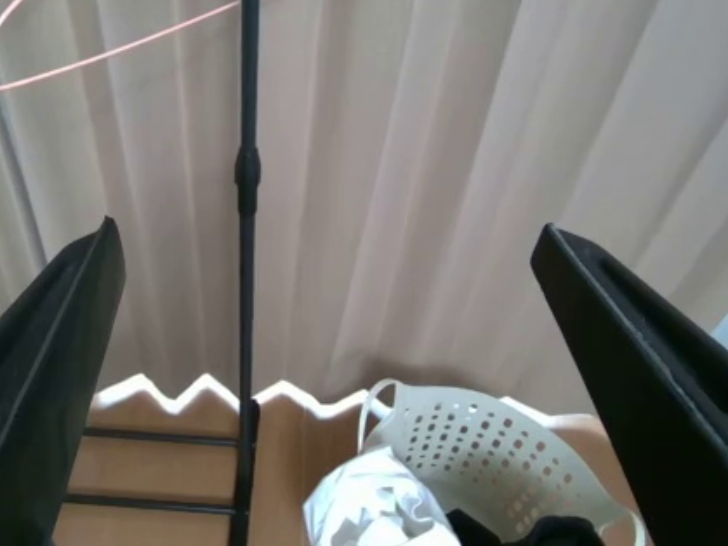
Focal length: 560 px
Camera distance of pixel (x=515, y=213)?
105.5 cm

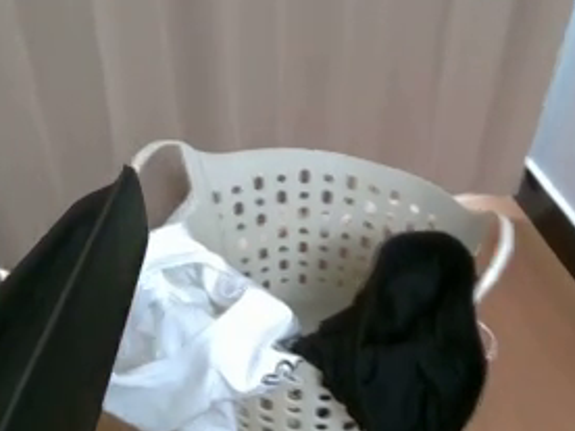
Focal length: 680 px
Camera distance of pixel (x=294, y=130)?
118.3 cm

